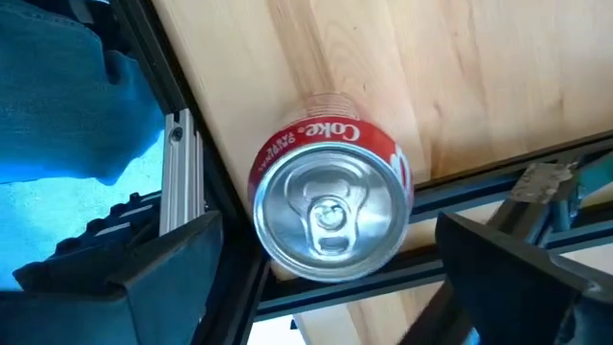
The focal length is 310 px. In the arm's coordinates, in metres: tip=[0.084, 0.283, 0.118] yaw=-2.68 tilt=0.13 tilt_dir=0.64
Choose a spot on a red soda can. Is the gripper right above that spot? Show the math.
Red soda can: pixel (330, 211)
Going straight down, the gripper lands at: (338, 205)
Error right in the image: about -0.003 m
Error up in the image: about -0.003 m
Image right, in the arm's axes = (cos(yaw), sin(yaw)) = (cos(-2.68), sin(-2.68)) = (-0.895, -0.445)
Image up, in the arm's axes = (-sin(yaw), cos(yaw)) = (0.445, -0.895)
Move = error right * image right + error up * image up = -0.003 * (-0.895, -0.445) + (-0.003) * (0.445, -0.895) = (0.001, 0.004) m
Target = tip + move = (0.084, 0.283) + (0.001, 0.004) = (0.085, 0.287) m
Length of the move = sqrt(0.001^2 + 0.004^2) = 0.004 m
Lined up (within 0.02 m)? 0.004 < 0.02, so yes
